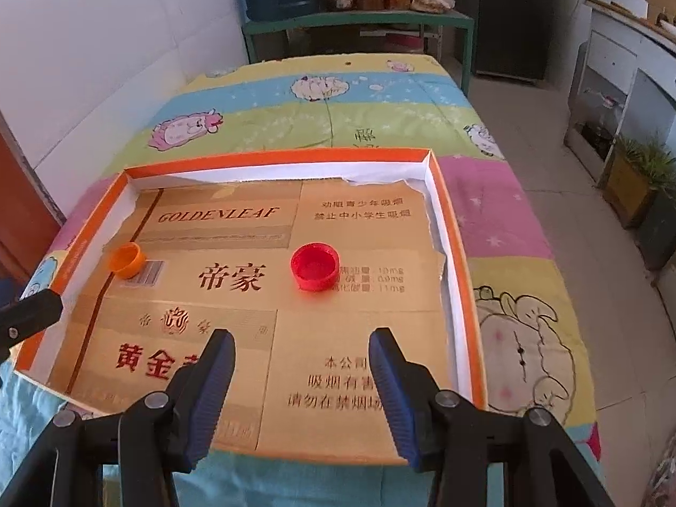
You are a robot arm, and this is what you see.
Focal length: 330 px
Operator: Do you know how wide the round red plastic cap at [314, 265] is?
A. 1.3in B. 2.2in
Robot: A. 1.3in
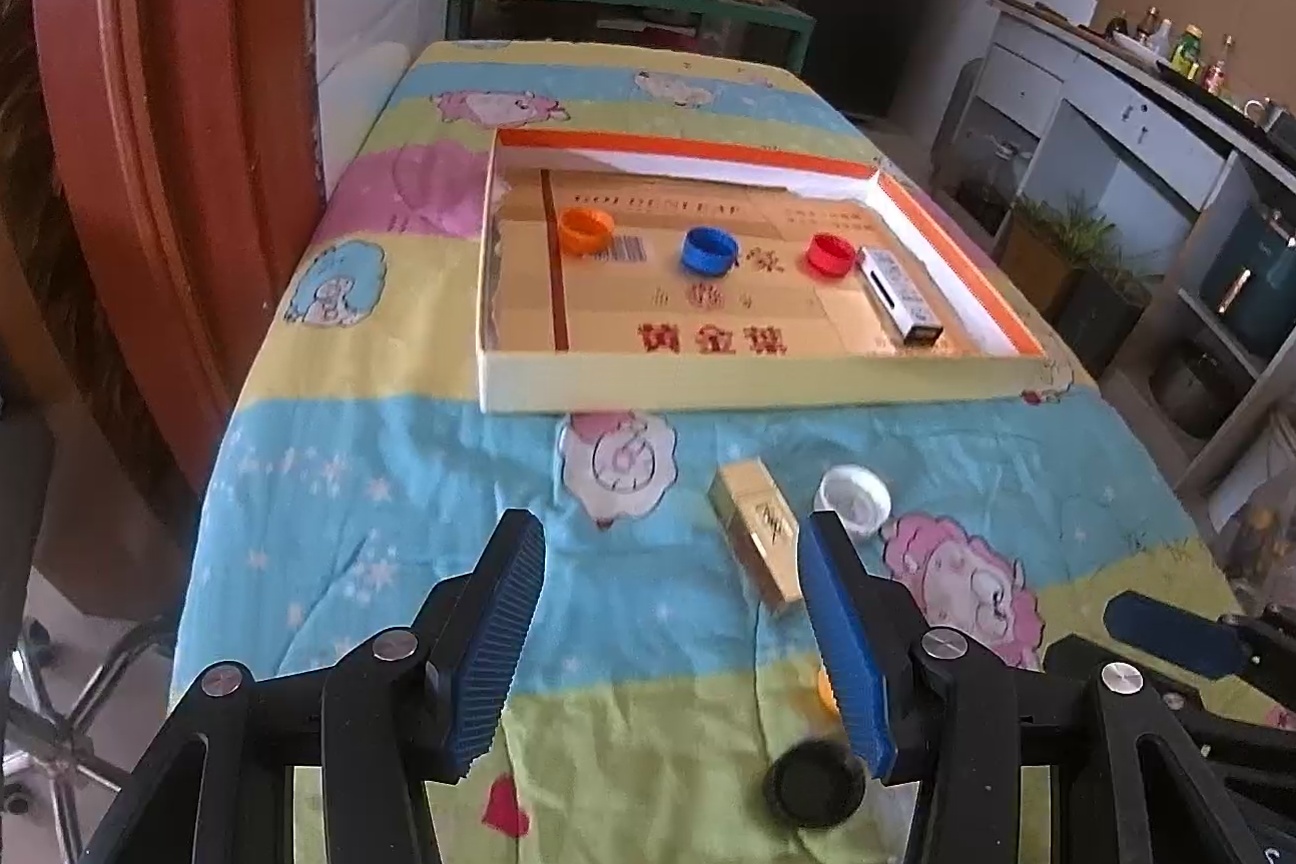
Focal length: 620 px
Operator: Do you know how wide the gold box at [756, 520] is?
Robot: 1.0in
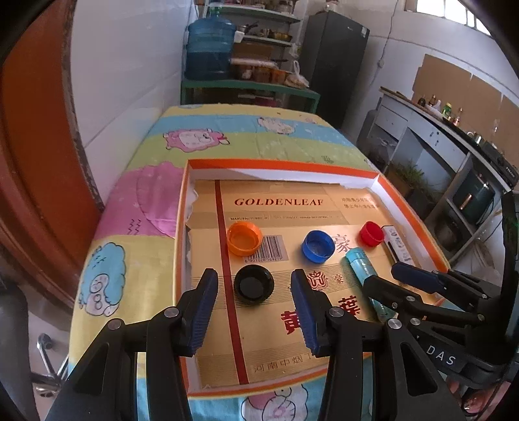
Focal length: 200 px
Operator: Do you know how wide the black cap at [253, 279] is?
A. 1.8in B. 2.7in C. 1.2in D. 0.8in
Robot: C. 1.2in
